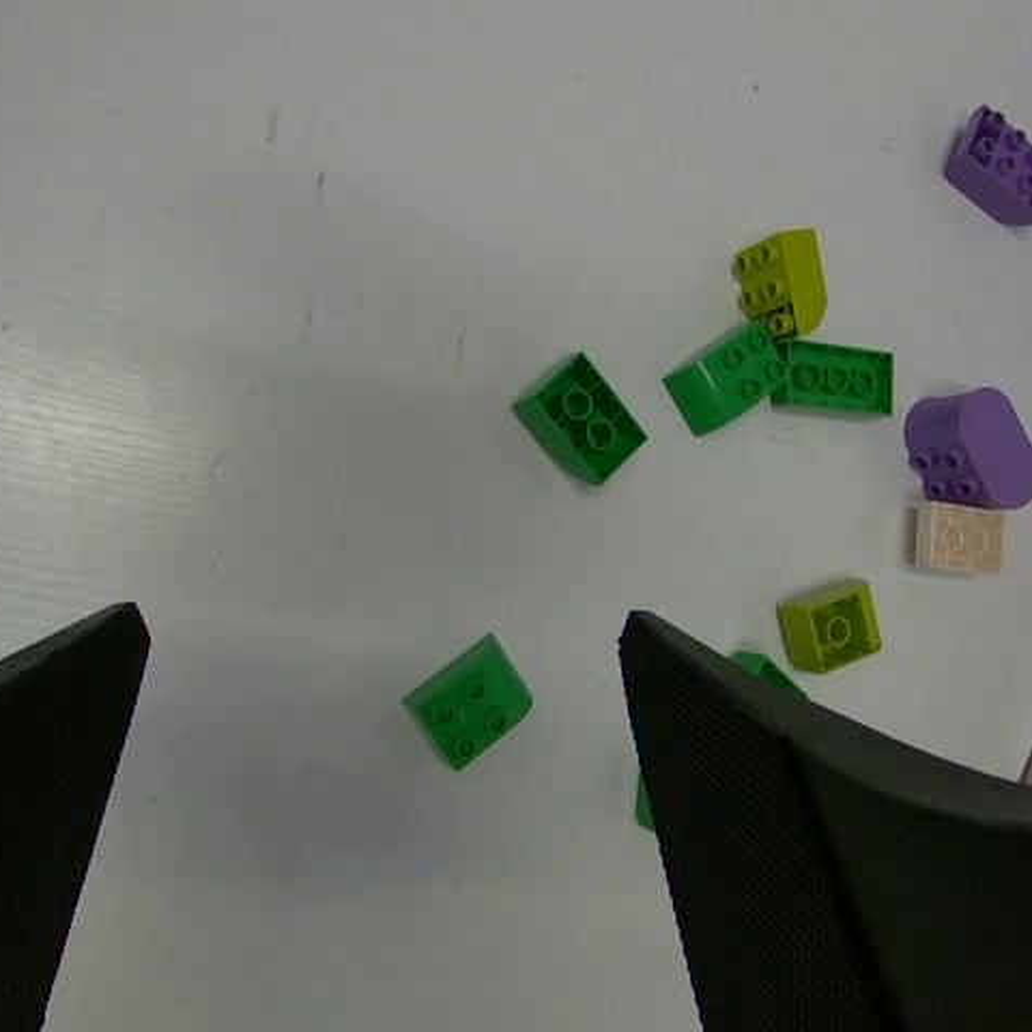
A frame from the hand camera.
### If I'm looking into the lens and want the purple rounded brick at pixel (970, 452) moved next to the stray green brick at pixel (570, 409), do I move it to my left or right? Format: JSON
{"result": "right"}

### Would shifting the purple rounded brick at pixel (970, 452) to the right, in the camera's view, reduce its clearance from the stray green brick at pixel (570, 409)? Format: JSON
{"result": "no"}

